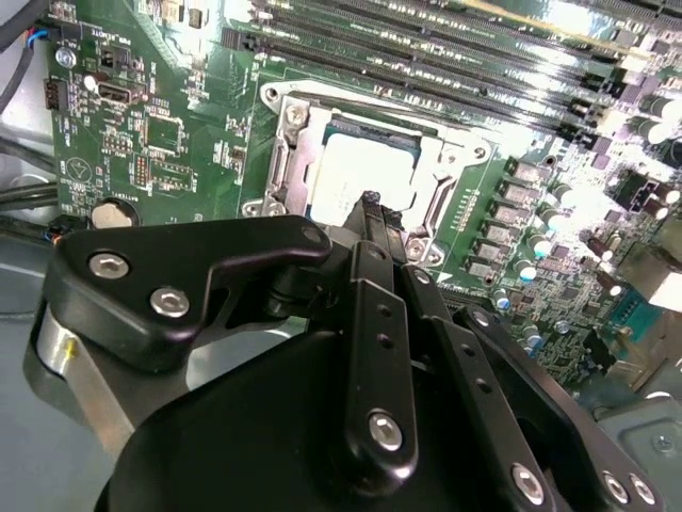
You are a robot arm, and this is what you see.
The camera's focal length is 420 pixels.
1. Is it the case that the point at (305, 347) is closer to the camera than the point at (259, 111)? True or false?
true
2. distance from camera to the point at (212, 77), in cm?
17.8 centimeters
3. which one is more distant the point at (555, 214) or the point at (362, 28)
the point at (555, 214)
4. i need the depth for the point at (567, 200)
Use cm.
18.7 centimeters
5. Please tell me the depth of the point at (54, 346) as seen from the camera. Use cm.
7.3 centimeters
